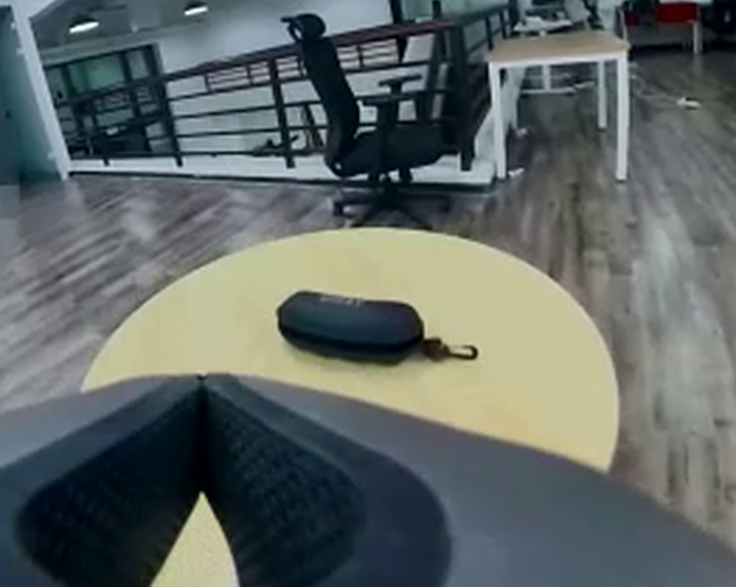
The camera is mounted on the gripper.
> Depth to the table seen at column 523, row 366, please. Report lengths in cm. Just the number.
47.9
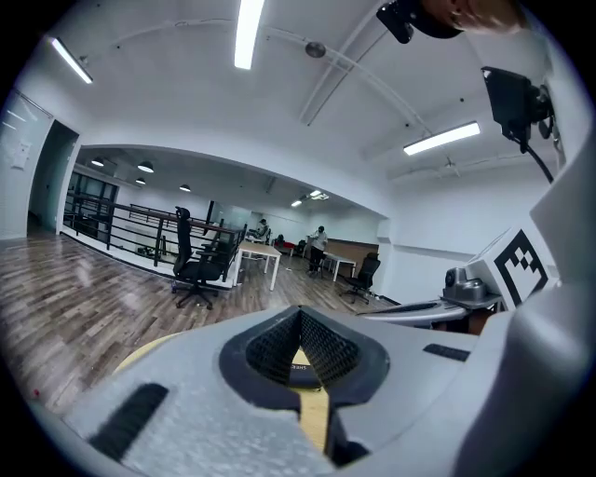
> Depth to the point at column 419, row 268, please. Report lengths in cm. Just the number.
259.5
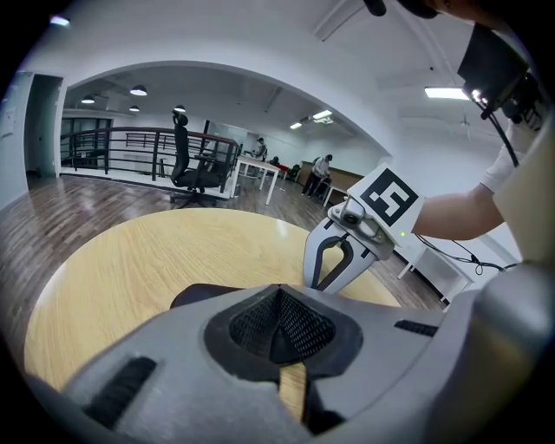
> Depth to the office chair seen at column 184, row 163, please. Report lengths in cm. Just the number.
126.8
